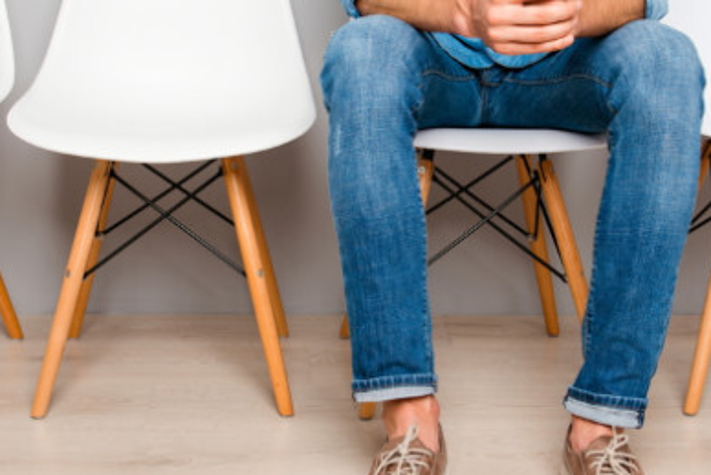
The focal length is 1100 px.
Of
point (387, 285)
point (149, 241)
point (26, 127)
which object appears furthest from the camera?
point (149, 241)

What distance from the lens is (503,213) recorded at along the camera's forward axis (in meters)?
2.10

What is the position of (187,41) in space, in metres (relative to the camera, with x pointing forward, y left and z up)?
(1.86, 0.29, 0.34)

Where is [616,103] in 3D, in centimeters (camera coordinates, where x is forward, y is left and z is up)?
(138, -33, 17)

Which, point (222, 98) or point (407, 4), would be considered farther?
point (222, 98)

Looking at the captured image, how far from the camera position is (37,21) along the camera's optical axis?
202 centimetres

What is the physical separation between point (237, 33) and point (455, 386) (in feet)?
2.28

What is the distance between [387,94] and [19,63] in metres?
0.97

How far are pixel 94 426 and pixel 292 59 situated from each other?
66 centimetres

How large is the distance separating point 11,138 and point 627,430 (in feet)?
4.05

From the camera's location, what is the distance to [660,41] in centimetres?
139

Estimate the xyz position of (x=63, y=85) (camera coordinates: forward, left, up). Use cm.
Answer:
(179, 48, 25)

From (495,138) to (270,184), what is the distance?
0.65 meters

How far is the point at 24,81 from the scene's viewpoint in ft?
6.70

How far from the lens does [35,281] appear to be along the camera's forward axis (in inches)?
82.5

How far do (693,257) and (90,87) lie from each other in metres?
1.18

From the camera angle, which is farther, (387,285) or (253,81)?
(253,81)

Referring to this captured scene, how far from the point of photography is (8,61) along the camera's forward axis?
1.82 metres

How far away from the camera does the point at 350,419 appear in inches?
65.5

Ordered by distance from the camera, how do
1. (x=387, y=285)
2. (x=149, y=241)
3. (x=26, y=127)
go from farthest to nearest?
(x=149, y=241)
(x=26, y=127)
(x=387, y=285)

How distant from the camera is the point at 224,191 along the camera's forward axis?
6.89ft

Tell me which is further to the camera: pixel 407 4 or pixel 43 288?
pixel 43 288

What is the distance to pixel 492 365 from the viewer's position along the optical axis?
1.87m
